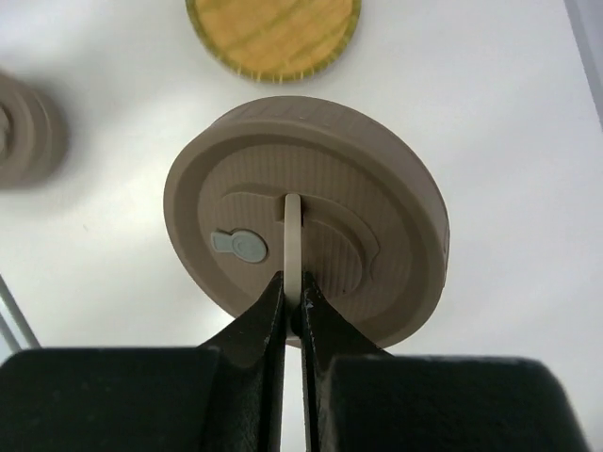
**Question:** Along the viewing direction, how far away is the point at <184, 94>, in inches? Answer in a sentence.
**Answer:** Along the camera's viewing axis, the point at <184, 94> is 15.3in out.

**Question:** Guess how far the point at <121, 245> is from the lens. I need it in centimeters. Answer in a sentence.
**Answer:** The point at <121, 245> sits 40.0cm from the camera.

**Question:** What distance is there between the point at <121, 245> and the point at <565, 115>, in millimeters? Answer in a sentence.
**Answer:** The distance of the point at <121, 245> from the point at <565, 115> is about 535mm.

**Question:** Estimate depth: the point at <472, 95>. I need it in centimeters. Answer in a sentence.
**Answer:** In camera coordinates, the point at <472, 95> has a depth of 42.0cm.

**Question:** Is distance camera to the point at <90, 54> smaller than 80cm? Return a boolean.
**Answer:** true

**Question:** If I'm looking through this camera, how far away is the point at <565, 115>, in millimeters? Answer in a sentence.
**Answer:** The distance between the lens and the point at <565, 115> is 434mm.

